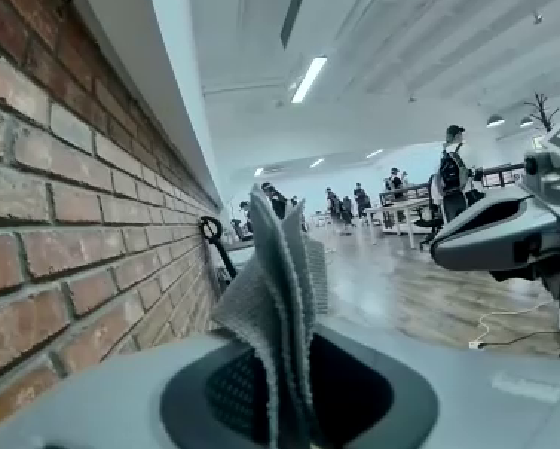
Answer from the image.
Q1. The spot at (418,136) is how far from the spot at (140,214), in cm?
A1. Approx. 537.7 centimeters

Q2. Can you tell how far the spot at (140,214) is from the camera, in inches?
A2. Approx. 19.3 inches

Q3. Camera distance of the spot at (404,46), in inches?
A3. Approx. 102.6 inches

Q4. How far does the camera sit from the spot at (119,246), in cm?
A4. Approx. 35.9 centimeters

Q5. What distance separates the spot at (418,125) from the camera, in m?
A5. Approx. 4.189 meters

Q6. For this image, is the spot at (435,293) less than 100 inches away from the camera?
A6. Yes

